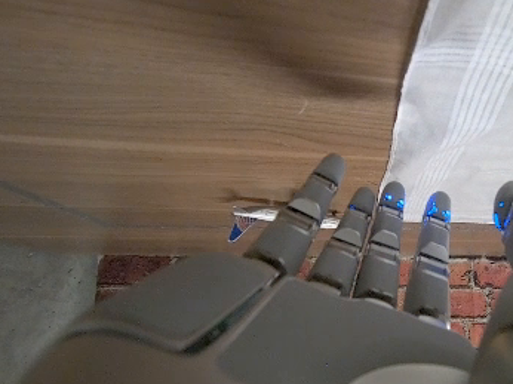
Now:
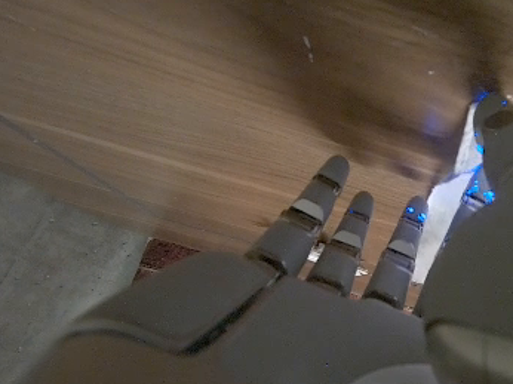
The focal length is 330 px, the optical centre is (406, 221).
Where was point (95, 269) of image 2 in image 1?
[46, 303]
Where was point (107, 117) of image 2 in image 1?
[29, 101]
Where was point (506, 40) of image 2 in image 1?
out of view
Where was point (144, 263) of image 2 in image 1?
[102, 283]
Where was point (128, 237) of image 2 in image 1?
[73, 262]
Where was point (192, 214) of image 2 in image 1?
[146, 208]
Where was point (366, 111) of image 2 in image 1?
[329, 19]
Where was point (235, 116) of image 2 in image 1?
[184, 61]
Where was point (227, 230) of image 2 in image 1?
[189, 218]
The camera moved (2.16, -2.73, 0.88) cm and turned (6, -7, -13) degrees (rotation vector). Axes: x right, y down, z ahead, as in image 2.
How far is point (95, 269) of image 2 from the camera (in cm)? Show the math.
Match in image 1: (46, 303)
Lens distortion: small, but non-square pixels can throw off triangulation
Depth ≈ 71.2 cm
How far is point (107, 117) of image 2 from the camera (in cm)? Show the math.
Match in image 1: (29, 101)
Lens distortion: small, but non-square pixels can throw off triangulation
Depth ≈ 24.0 cm
